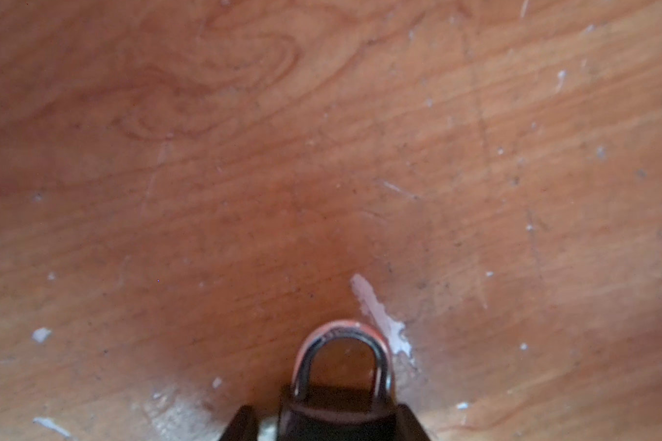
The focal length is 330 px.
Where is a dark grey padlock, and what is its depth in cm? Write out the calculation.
Pixel: (333, 423)
Edge pixels: (280, 407), (394, 423)
Apparent size = sqrt((394 - 280)**2 + (423 - 407)**2) = 115 px
True size ~ 3.1 cm
Depth = focal length * true size / apparent size = 330 * 3.1 / 115 = 8.9 cm
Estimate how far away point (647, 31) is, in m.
0.083
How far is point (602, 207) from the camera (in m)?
0.092
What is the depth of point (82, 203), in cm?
8.1
